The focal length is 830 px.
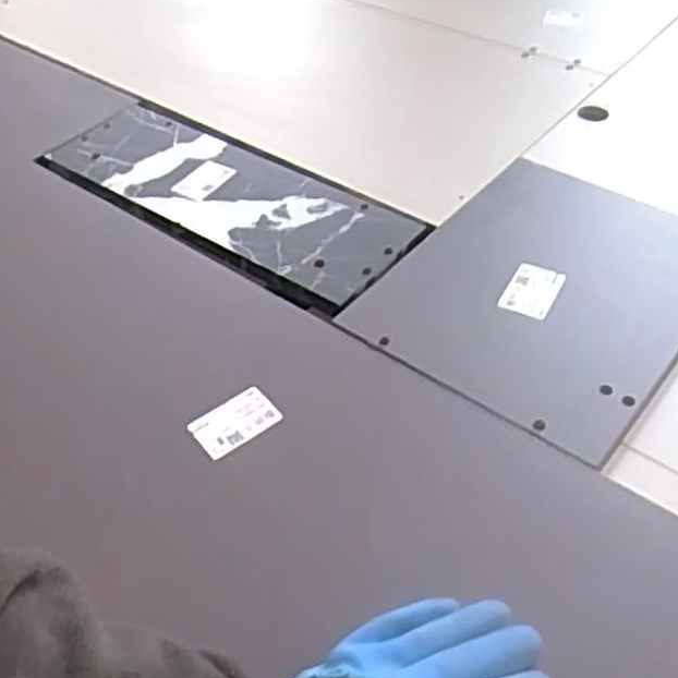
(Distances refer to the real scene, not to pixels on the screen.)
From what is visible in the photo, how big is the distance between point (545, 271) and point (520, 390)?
5.70 inches

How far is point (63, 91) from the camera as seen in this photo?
1.015 metres

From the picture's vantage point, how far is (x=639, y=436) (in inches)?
23.95

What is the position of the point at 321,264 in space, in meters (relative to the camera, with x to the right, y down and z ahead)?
(-0.016, -0.068, 0.749)

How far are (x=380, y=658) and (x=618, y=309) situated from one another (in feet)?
1.217

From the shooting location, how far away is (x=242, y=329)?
71.9 centimetres

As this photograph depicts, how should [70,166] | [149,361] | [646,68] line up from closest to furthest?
[149,361] < [70,166] < [646,68]

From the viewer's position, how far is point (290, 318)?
713 millimetres

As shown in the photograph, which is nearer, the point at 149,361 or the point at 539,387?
the point at 539,387

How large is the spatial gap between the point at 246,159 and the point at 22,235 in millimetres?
241

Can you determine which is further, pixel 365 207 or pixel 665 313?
pixel 365 207

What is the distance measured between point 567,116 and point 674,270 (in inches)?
10.91

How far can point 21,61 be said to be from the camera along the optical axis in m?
1.084

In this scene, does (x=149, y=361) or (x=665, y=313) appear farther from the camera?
(x=149, y=361)

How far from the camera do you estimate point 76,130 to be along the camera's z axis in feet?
3.061

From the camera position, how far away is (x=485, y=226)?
30.41 inches

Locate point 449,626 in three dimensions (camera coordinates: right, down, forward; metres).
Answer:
(0.063, 0.162, 0.478)

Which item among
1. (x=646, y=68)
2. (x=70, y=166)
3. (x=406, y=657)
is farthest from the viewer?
(x=646, y=68)

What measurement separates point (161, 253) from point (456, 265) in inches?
11.05

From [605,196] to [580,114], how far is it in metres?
0.151

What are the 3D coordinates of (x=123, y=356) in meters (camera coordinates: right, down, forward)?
(-0.198, 0.016, 0.768)

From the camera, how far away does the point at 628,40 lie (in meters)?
1.036

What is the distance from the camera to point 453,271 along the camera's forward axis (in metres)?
0.724
